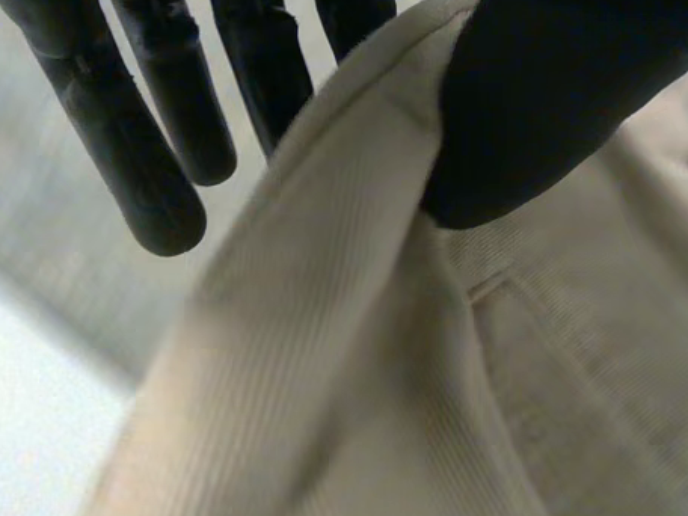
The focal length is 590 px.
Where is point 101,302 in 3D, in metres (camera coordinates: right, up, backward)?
(-0.207, -0.038, -0.503)

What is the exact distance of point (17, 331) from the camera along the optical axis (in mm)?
468

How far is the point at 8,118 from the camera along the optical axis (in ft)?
1.533

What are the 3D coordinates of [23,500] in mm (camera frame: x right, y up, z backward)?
(-204, -154, -375)

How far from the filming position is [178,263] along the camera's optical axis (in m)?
0.510

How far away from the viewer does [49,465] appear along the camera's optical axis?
396mm

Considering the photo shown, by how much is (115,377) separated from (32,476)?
136 mm

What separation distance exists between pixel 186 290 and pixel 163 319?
3.2 cm

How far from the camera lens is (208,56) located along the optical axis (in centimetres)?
48.9

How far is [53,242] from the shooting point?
48.8 centimetres

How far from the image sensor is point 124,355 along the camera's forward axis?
0.513m

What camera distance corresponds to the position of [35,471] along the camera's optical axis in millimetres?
387

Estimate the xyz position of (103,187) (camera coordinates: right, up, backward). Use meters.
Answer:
(-0.202, 0.059, -0.489)

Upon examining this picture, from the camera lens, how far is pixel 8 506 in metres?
0.368
